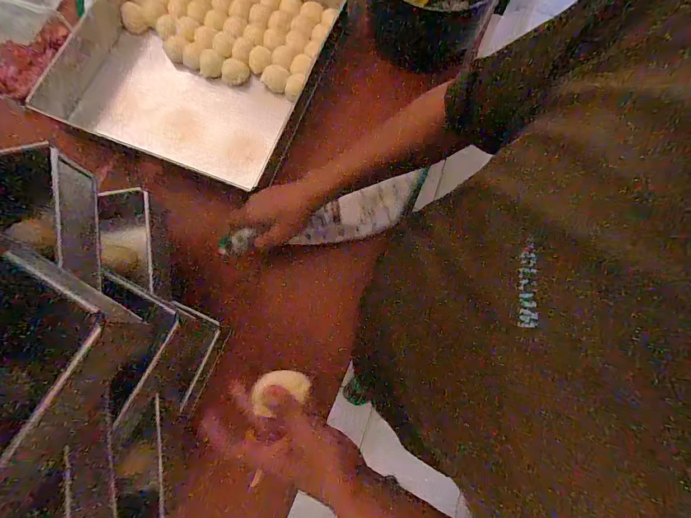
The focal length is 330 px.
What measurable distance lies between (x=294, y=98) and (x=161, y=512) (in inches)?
24.19

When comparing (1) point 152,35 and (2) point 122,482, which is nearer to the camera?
(2) point 122,482

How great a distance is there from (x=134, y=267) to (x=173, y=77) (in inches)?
15.41

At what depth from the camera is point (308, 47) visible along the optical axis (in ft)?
2.01

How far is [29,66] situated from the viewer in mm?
591

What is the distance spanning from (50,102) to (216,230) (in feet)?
1.33

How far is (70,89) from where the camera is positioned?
590 millimetres

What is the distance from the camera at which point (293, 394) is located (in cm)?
33.4

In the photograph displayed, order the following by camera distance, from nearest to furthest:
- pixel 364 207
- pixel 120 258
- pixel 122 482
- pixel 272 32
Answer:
pixel 122 482 < pixel 120 258 < pixel 364 207 < pixel 272 32

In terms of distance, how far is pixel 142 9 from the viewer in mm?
620

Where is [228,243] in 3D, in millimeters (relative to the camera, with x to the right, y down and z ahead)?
(-174, -24, 494)

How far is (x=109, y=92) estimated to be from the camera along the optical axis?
62.4 centimetres

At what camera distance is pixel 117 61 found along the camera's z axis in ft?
2.02

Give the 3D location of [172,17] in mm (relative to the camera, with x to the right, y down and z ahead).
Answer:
(-322, -450, 619)

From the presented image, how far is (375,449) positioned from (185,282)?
1.450 feet

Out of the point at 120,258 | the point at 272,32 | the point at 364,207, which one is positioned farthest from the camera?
the point at 272,32

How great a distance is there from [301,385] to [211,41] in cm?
63.9

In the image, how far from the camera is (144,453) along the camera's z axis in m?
0.35

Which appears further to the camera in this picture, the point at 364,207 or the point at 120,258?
the point at 364,207

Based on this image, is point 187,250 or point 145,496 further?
point 187,250

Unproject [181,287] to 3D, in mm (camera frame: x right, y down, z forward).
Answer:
(-229, 40, 466)

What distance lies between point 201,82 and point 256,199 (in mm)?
308

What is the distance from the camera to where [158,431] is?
375 millimetres
